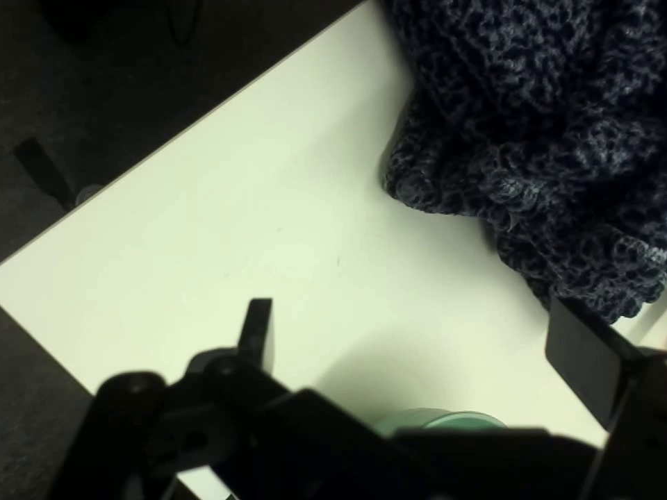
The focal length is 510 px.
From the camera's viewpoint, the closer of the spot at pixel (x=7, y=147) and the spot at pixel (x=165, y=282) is the spot at pixel (x=165, y=282).
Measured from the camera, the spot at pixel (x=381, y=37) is 16.3 inches away.
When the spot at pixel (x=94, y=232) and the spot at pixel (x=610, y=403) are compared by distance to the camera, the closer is the spot at pixel (x=610, y=403).
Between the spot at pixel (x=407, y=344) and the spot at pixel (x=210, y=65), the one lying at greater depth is the spot at pixel (x=210, y=65).
